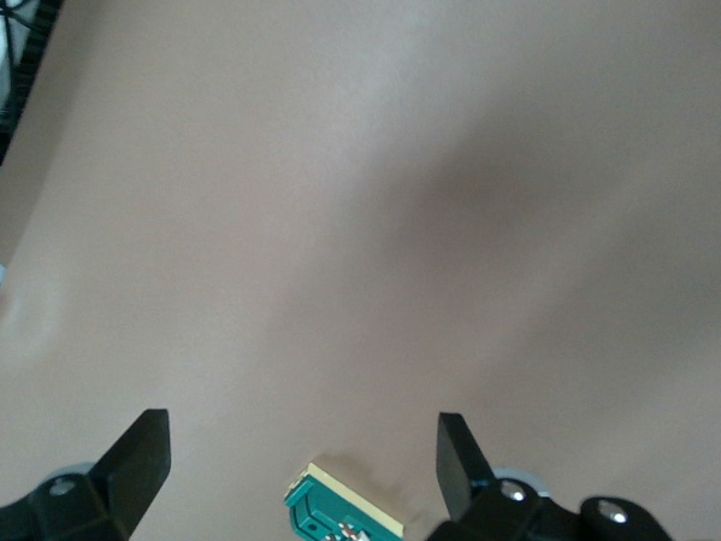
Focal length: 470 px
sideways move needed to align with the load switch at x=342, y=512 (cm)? 1.7 centimeters right
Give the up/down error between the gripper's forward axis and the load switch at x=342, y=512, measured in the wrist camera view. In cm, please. 22.3 centimeters down
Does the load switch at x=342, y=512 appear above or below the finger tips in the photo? below
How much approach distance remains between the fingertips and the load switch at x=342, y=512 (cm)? around 26.1 centimeters
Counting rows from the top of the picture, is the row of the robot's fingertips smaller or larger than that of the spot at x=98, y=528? smaller
